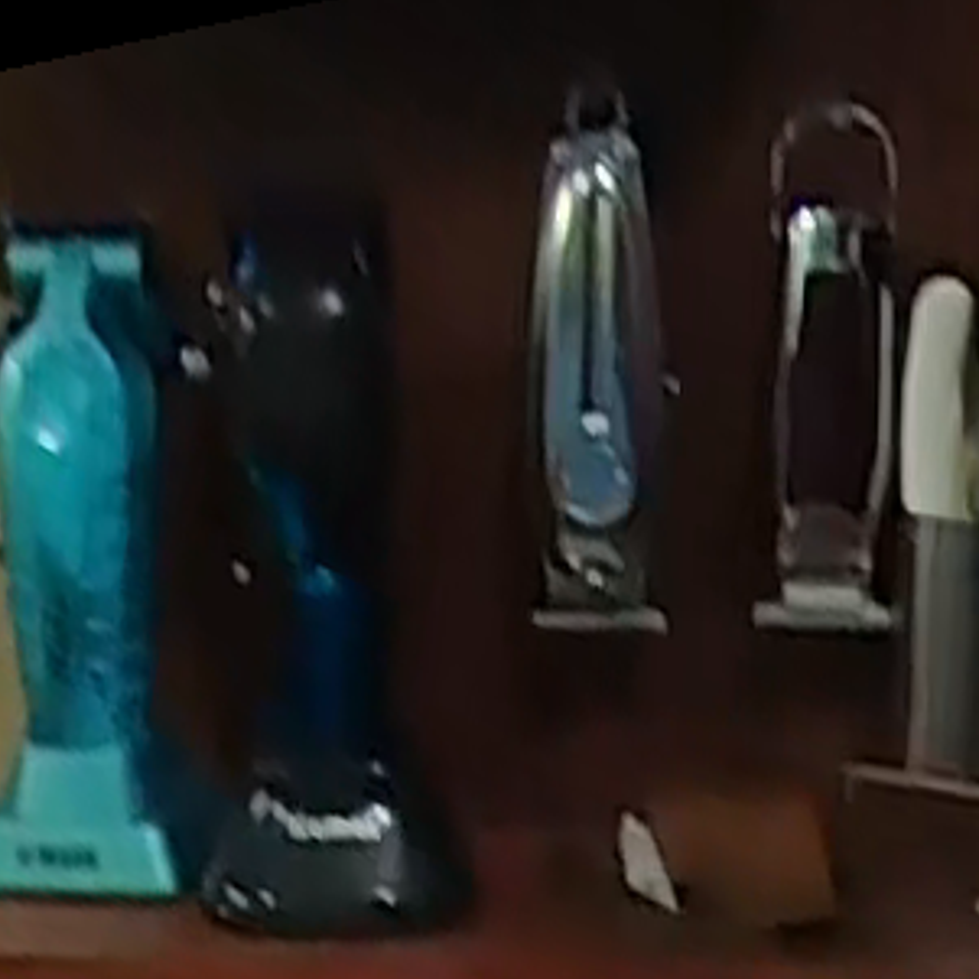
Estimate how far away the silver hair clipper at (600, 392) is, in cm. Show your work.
Edge pixels: (600, 86), (596, 632)
True size ≈ 16.3 cm
Apparent size = √((600 - 596)² + (632 - 86)²) = 546 px
Focal length ≈ 2110 px
Depth = focal length × true size / apparent size = 2110 × 16.3 / 546 = 63.0 cm
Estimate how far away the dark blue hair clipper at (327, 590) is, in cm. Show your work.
Edge pixels: (336, 197), (336, 937)
True size ≈ 21.4 cm
Apparent size = 937 - 197 = 740 px
Depth = focal length × true size / apparent size = 2110 × 21.4 / 740 = 61.0 cm
